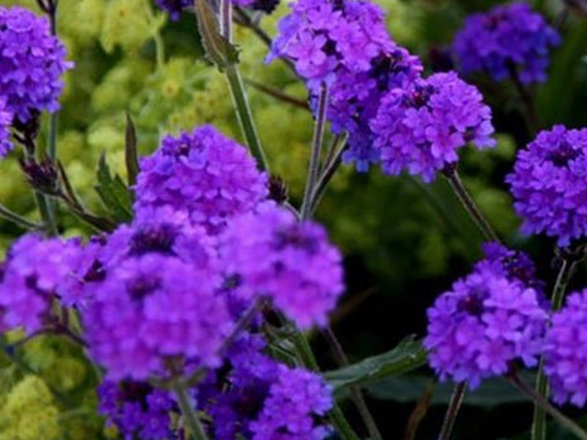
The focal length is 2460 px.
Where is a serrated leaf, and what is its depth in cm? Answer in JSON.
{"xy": [378, 366], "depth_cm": 63.5}
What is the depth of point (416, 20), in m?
0.846
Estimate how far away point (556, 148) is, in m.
0.641
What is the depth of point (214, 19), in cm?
64.5
